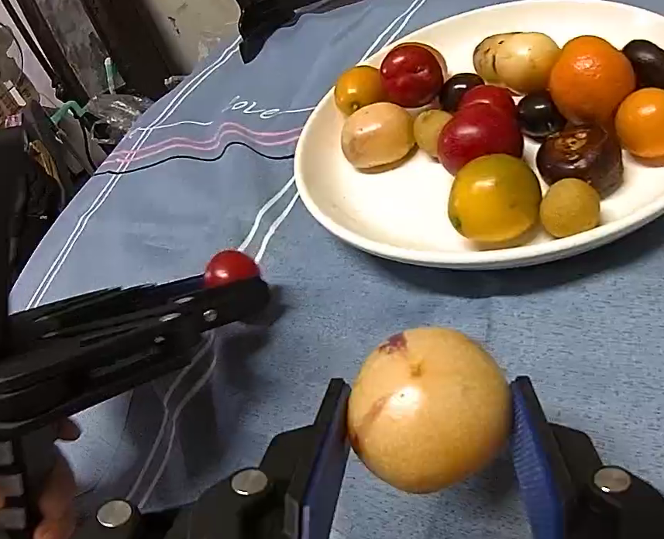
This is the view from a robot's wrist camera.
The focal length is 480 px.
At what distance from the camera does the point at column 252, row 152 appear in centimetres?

37.2 centimeters

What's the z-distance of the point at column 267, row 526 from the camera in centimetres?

7.3 centimeters

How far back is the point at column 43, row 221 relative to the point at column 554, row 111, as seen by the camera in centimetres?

147.9 centimeters

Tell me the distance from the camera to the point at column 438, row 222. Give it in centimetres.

23.1 centimeters

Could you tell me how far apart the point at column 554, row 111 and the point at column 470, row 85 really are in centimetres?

6.1 centimeters

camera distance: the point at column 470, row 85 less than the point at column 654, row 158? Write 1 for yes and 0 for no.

0

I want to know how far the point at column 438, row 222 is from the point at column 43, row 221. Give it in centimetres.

193.6 centimeters

